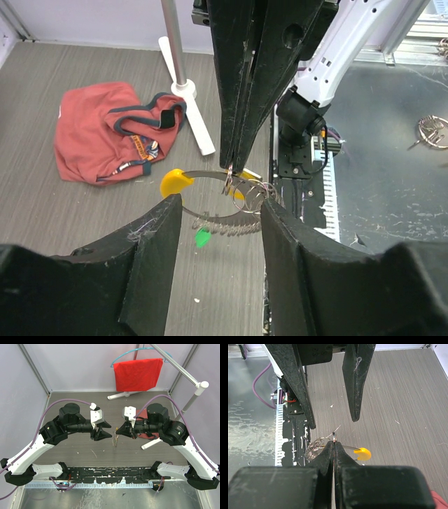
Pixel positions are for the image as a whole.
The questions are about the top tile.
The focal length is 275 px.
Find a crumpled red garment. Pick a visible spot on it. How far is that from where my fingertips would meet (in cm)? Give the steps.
Where the fingertips would meet: pixel (220, 200), depth ≈ 14.9 cm
Crumpled red garment: pixel (105, 144), depth ≈ 56.6 cm
Ahead = object depth − fingertip depth = 56.6 − 14.9 = 41.7 cm
Right of the fingertips ≈ -24.4 cm
Down from the fingertips ≈ -6.9 cm
Total distance = √(ahead² + right² + down²) = √(41.7² + (-24.4)² + (-6.9)²) = 48.8 cm
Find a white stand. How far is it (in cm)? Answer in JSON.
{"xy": [185, 88], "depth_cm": 62.8}
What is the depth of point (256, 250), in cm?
50.5
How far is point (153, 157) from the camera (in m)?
0.564
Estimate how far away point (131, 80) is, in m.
0.681
